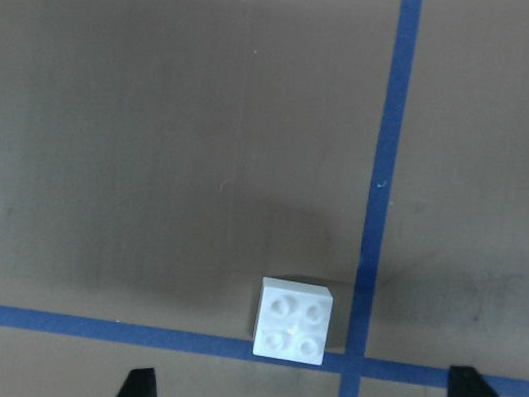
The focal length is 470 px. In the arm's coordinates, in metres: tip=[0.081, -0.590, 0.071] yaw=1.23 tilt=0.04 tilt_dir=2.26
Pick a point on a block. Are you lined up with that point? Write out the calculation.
Block: pixel (292, 320)
Spot straight below the gripper: (292, 321)
Gap right in the image ~ 0.000 m
Gap up in the image ~ 0.001 m
Image right, in the arm's axes = (cos(yaw), sin(yaw)) = (cos(1.23), sin(1.23)) = (0.334, 0.942)
Image up, in the arm's axes = (-sin(yaw), cos(yaw)) = (-0.942, 0.334)
Move = gap right * image right + gap up * image up = 0.000 * (0.334, 0.942) + 0.001 * (-0.942, 0.334) = (-0.001, 0.000) m
Goal = tip + move = (0.081, -0.590) + (-0.001, 0.000) = (0.080, -0.590) m
Distance to move = sqrt((-0.001)**2 + 0.000**2) = 0.001 m
Lined up (within 0.02 m)? 0.001 < 0.02, so yes
